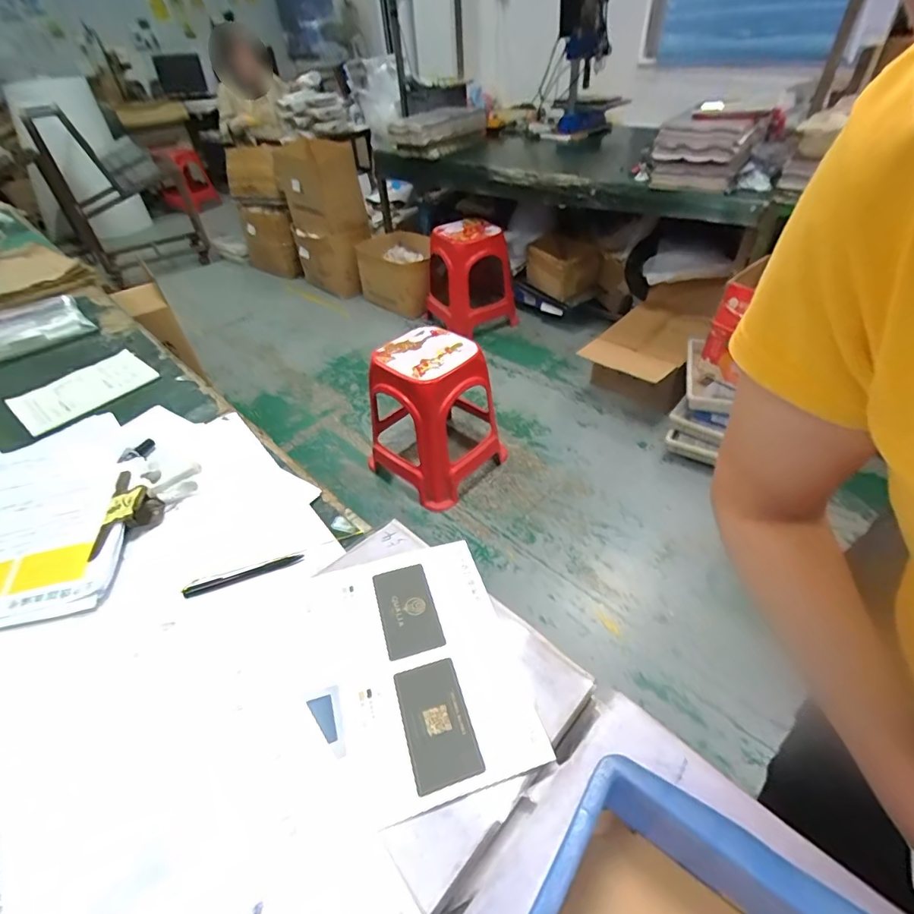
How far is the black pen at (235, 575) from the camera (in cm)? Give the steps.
Edges: (181, 592), (303, 556)
Actual size parallel to the image plane ≈ 15.1 cm
Size in pixels = √((303 − 181)² + (592 − 556)²) = 127 px
Focal length ≈ 470 px
Depth = focal length × actual size / size in pixels = 470 × 15.1 / 127 = 55.9 cm
